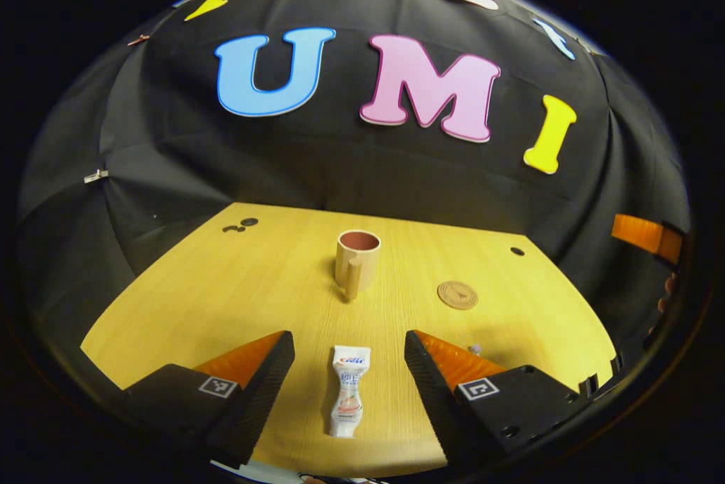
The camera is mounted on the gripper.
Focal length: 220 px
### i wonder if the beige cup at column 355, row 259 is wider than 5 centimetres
Yep.

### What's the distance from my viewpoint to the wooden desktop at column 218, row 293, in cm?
Approximately 35.4 centimetres.

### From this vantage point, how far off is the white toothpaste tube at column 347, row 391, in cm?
Approximately 20.2 centimetres.

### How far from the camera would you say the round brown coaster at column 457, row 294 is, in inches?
Approximately 16.2 inches.

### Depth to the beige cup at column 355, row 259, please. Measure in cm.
Approximately 34.4 centimetres.

